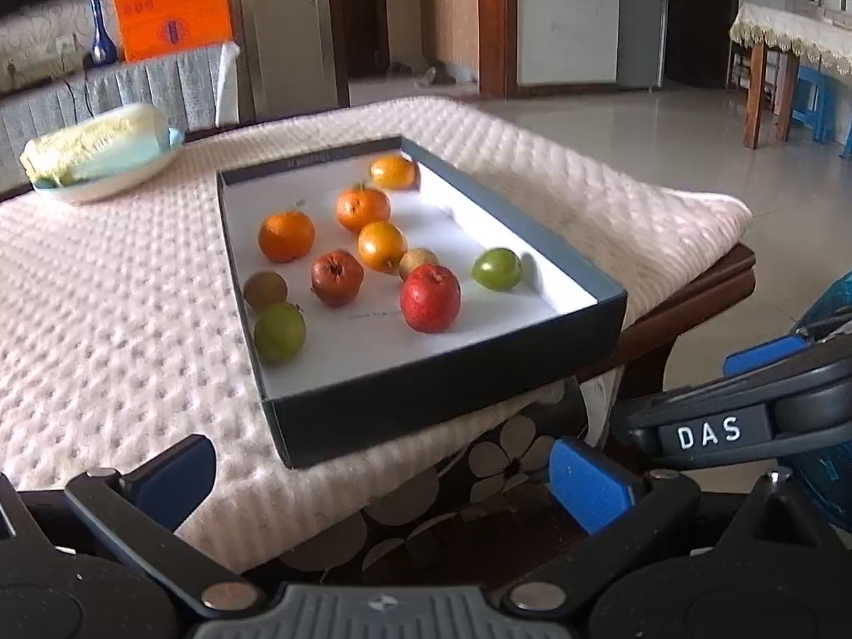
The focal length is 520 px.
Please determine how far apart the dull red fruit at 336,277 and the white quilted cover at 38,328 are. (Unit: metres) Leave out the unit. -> 0.231
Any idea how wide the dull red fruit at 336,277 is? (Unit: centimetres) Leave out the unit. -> 3.2
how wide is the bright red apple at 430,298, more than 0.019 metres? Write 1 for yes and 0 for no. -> 1
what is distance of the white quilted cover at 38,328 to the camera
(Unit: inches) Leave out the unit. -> 12.7
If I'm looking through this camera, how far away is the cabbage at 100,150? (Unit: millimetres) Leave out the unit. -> 519
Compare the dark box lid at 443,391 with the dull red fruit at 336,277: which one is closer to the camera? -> dark box lid
